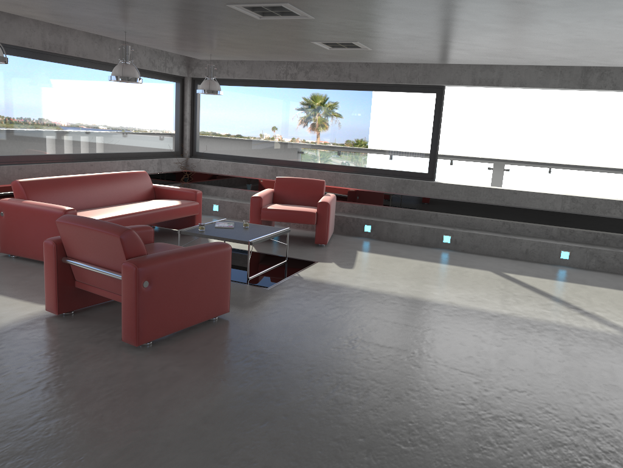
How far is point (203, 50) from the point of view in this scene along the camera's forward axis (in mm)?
7478

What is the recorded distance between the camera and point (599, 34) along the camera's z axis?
15.3 ft

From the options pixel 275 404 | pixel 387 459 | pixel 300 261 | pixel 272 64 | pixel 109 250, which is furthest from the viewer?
pixel 272 64

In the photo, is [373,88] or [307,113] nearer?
[373,88]

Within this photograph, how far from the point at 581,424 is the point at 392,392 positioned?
1170 mm

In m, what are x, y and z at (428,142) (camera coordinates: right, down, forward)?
(1.89, -1.47, 8.71)

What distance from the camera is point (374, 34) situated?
539cm

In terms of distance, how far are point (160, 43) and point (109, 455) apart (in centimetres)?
574

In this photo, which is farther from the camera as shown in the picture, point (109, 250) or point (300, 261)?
point (300, 261)

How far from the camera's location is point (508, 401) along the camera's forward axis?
3574 millimetres

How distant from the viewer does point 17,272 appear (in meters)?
5.68

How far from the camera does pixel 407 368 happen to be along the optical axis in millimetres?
3982

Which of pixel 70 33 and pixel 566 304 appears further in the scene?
pixel 70 33

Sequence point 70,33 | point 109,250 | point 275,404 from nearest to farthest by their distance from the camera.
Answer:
point 275,404 → point 109,250 → point 70,33

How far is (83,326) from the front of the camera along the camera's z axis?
4357 millimetres

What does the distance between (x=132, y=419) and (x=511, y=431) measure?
2222mm

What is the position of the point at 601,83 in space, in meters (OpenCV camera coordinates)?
(4.03, -2.09, 7.49)

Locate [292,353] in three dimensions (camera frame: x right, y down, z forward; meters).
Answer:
(-0.15, 0.91, 4.10)

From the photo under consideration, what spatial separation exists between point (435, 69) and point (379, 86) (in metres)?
0.95

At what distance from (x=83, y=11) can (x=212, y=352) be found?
3.53m

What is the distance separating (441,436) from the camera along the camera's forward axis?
3.12 metres

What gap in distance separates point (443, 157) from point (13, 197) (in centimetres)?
758

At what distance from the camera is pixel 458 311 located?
17.6ft
